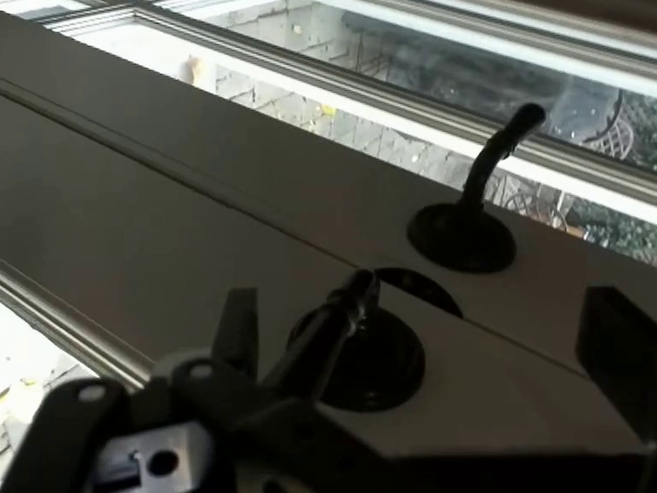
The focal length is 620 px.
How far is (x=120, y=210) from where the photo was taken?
386 millimetres

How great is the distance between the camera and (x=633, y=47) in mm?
1000

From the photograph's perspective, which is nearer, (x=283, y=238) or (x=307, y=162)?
(x=283, y=238)

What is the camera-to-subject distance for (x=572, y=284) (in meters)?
0.381

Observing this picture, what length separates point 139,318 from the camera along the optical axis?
12.41 inches

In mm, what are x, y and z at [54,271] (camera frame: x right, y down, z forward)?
(-150, 13, 336)

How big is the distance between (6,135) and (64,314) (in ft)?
0.672

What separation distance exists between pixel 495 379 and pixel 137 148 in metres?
0.294

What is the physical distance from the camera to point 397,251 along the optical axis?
1.273 ft

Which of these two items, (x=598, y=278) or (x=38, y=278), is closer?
(x=38, y=278)

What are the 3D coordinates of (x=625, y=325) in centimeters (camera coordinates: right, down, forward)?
(6.5, 1.7, 14.0)

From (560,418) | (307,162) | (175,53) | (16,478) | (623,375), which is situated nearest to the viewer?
(16,478)

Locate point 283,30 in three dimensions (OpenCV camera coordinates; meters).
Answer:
(-0.079, -0.378, 1.082)

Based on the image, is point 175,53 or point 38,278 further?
point 175,53

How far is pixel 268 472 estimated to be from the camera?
0.090m

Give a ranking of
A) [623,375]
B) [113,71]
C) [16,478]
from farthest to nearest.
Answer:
[113,71]
[623,375]
[16,478]

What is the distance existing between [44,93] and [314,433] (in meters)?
0.502

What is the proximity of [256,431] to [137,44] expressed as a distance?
71.6cm

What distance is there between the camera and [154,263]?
0.350 m

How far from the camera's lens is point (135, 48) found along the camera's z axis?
72.1cm

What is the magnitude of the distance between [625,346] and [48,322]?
0.269m

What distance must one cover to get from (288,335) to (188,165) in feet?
0.579

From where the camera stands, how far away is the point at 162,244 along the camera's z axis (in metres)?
0.364
